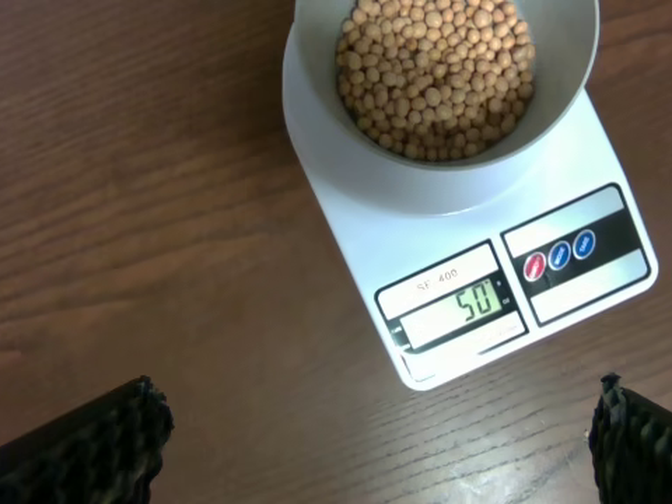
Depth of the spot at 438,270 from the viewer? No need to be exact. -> 23 cm
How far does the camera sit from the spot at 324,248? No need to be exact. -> 26 cm
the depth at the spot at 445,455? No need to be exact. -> 25 cm
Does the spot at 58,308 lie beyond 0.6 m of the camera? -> nope
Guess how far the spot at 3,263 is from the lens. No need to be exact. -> 29 cm
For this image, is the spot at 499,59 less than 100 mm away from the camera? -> nope
